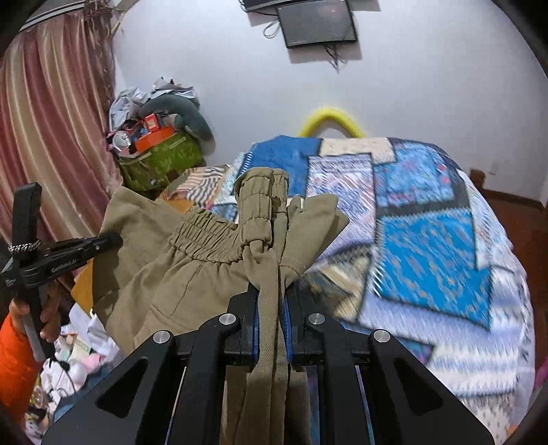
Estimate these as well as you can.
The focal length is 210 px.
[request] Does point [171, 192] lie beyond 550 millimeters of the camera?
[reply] Yes
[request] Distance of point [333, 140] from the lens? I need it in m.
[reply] Maybe 0.577 meters.
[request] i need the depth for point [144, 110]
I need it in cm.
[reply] 116.9 centimeters or so.
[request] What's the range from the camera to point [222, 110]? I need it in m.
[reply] 1.281 meters.
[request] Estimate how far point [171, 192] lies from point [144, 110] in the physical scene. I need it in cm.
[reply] I'd say 89.2 centimeters.
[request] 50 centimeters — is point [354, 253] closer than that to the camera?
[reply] Yes
